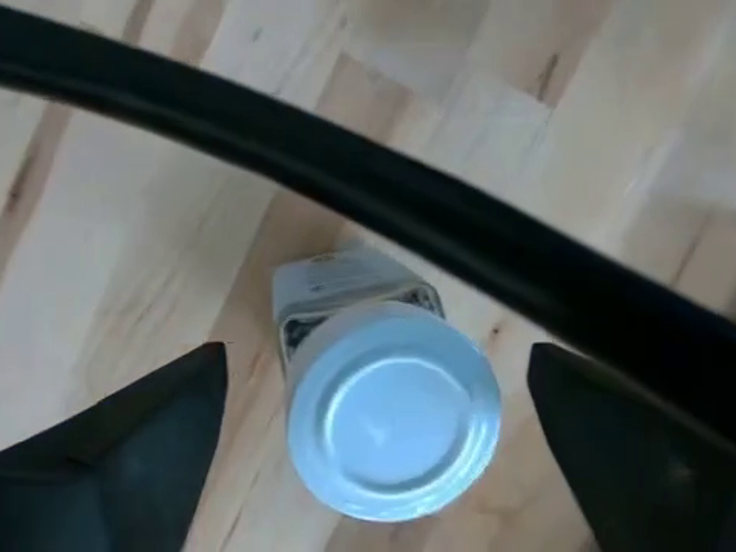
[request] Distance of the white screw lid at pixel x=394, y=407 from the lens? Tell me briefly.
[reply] The white screw lid at pixel x=394, y=407 lies at roughly 9.8 centimeters from the camera.
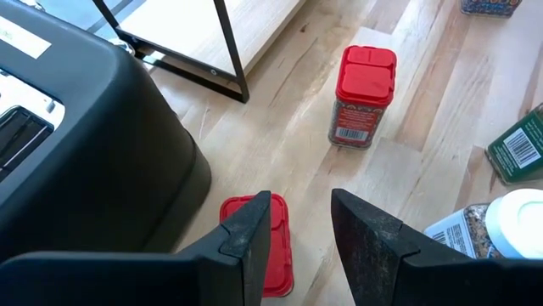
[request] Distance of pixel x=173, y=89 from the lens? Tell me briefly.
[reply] Pixel x=173, y=89 lies at roughly 36.8 centimeters from the camera.
